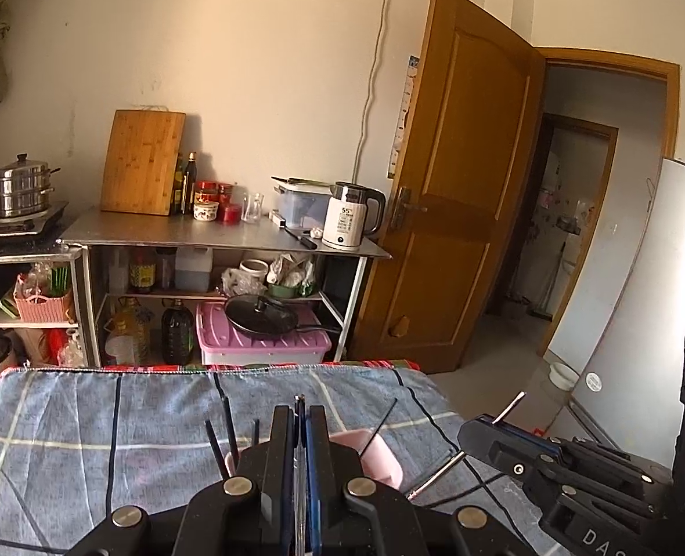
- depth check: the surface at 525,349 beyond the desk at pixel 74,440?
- yes
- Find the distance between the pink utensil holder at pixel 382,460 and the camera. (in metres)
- That's 0.305 metres.
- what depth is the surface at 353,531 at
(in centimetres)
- It's roughly 6.4 centimetres from the lens.
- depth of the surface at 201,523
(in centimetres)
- Its depth is about 5.7 centimetres.
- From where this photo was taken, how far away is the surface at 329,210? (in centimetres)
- Roughly 132.1 centimetres from the viewpoint.
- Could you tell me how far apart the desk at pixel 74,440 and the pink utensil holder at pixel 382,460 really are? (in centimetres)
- I'd say 38.7 centimetres.
